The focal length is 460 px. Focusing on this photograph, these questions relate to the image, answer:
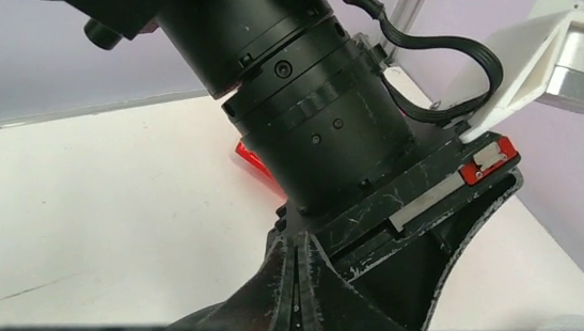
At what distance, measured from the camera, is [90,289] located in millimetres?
431

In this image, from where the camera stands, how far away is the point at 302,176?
0.549 ft

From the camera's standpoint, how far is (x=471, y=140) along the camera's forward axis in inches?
6.10

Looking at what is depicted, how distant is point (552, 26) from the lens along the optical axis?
15.8 cm

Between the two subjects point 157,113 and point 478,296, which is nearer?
point 478,296

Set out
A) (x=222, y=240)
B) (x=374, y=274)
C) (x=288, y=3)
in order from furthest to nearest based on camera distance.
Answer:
(x=222, y=240), (x=374, y=274), (x=288, y=3)

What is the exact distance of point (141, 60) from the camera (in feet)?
2.040

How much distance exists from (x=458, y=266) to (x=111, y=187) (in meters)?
0.425

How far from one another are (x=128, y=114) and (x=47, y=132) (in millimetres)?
95

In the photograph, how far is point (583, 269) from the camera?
63.2 centimetres

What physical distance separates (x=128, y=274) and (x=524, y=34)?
1.330ft

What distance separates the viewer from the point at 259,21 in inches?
6.05

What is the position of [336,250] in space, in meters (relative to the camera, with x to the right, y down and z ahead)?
(0.015, 0.029, 0.157)

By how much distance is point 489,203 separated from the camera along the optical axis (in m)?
0.168

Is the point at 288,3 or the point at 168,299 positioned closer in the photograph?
the point at 288,3

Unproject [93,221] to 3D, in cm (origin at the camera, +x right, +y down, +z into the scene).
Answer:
(-20.6, 5.9, 47.8)

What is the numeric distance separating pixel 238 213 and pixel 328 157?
1.262 ft

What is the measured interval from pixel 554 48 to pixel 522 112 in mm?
573

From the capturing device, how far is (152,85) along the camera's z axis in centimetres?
65.9

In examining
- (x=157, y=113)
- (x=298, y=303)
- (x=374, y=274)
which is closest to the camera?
(x=298, y=303)

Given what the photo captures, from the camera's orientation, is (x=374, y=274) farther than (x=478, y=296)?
No

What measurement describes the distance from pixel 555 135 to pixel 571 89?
1.806ft

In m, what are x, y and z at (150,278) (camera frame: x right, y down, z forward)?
(-0.141, 0.112, 0.454)
